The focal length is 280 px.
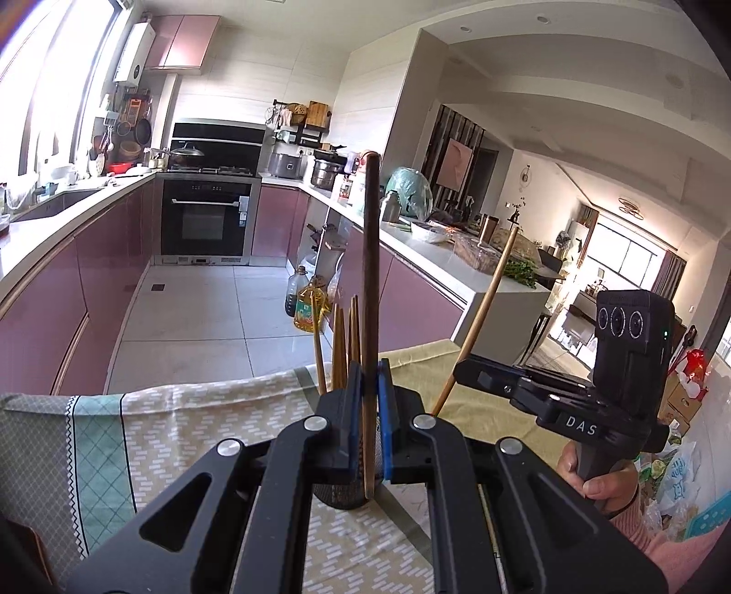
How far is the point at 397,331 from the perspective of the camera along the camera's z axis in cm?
109.9

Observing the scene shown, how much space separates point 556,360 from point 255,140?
4.366 metres

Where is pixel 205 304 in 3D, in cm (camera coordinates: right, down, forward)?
(-109.1, 5.4, 167.5)

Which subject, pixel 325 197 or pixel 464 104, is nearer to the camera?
pixel 325 197

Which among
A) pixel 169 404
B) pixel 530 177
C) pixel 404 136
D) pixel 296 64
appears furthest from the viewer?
pixel 530 177

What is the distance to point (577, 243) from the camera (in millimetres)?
5269

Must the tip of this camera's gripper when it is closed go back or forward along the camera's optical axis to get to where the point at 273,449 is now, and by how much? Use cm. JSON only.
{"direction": "back", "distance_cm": 6.4}

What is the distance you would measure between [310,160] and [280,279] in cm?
106.0

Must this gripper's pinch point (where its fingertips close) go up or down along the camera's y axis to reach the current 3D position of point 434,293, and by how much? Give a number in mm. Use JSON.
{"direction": "up", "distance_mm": 43}

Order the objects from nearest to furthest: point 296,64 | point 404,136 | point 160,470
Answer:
1. point 160,470
2. point 404,136
3. point 296,64

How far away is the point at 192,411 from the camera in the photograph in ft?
0.945

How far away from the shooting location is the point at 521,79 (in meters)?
1.654

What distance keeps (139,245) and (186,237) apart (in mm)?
469

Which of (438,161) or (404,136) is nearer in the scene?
(404,136)

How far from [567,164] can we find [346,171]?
3.664 meters

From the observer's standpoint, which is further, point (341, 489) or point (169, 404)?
point (169, 404)

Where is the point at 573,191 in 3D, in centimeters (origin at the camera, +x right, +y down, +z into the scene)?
(477.6, -242.7, 488.8)

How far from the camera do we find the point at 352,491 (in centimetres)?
23.9

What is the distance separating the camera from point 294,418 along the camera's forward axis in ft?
1.147

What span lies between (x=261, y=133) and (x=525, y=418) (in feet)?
9.000

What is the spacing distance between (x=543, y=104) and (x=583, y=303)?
3.356 meters

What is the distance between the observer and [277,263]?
2.448m

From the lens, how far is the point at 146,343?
3.880 feet

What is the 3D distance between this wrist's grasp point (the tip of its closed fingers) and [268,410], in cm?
28.2

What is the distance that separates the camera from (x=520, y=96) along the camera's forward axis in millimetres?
1797

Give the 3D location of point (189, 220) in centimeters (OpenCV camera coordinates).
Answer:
(-142.0, -60.7, 186.4)

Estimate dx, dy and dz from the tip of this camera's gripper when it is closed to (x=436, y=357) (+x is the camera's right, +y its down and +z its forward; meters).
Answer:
(0.143, 0.093, 0.432)
